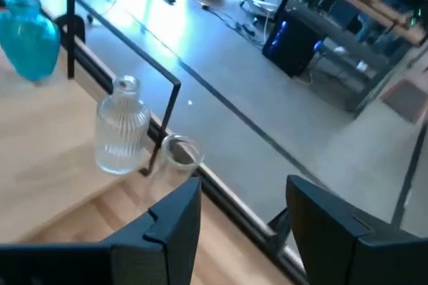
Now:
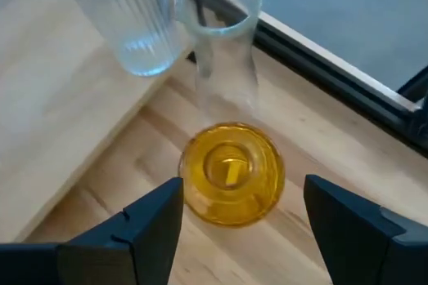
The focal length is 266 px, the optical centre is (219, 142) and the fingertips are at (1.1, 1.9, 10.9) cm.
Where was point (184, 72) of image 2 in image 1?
[134, 181]
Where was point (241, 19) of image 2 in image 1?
[190, 163]
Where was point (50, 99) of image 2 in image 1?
[26, 170]
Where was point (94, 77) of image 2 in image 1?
[69, 164]
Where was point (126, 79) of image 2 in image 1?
[93, 172]
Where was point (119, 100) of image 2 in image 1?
[86, 185]
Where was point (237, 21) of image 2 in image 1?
[187, 164]
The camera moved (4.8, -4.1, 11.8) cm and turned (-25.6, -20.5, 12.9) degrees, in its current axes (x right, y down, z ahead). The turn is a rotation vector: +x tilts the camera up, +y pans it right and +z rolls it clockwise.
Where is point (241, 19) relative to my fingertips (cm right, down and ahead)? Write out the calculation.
In image 1: (190, 163)
Lens distortion: small
With the camera's turn undone = (190, 163) rotated by (25.6, 20.5, -12.9) degrees = (280, 33)
Parallax in x = 280 - 241 = 39 px
Pixels from centre = 280 - 219 = 61 px
Depth = (focal length · move right - pixels from centre · move ahead) / parallax = (266 · 4.8 - 61 · 11.8) / 39 = (1276.8 - 719.8) / 39 = 557 / 39 = 14.3 cm
Right of the camera = (x - centre x) · depth / focal length = (241 - 219) · 14.3 / 266 = 1.2 cm
Down from the camera = (y - centre y) · depth / focal length = (19 - 142) · 14.3 / 266 = -6.6 cm
Offset = (right, down, depth) - fingertips = (1.2, -6.6, 14.3) - (1.1, 1.9, 10.9) = (0.1, -8.5, 3.4) cm
Between the fingers? no
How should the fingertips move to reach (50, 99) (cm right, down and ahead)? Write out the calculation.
In image 1: (26, 170)
Lens distortion: small
With the camera's turn undone = (26, 170) rotated by (25.6, 20.5, -12.9) degrees = (140, 80)
Parallax in x = 140 - 50 = 90 px
Pixels from centre = 140 - 219 = -79 px
Depth = (focal length · move right - pixels from centre · move ahead) / parallax = (266 · 4.8 - (-79) · 11.8) / 90 = (1276.8 - (-932.2)) / 90 = 2209 / 90 = 24.5 cm
Right of the camera ≈ -15.8 cm
Down from the camera ≈ -4.1 cm
Offset = (right, down, depth) - fingertips = (-15.8, -4.1, 24.5) - (1.1, 1.9, 10.9) = (-16.9, -6.0, 13.6) cm
Between the fingers? no
